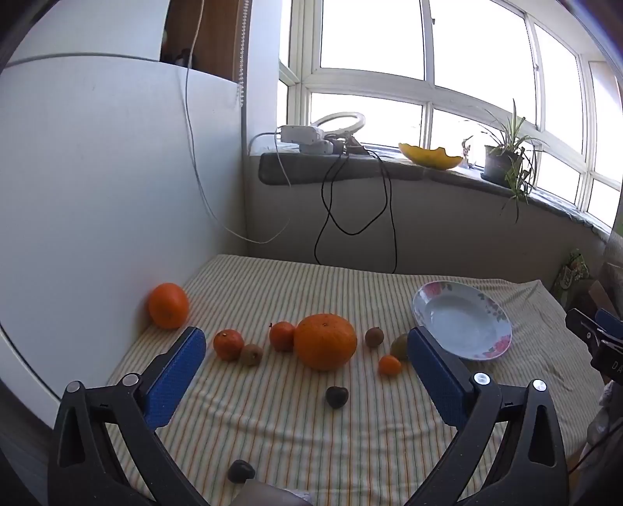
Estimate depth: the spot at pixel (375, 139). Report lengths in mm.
1182 mm.
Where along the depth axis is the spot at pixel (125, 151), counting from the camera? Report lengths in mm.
216 mm.
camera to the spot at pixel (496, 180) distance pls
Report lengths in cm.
51.6 cm.
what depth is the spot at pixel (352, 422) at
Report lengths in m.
0.199 m.
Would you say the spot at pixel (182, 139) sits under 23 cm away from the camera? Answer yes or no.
No.
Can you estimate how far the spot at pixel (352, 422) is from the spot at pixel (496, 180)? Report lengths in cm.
72.6 cm.
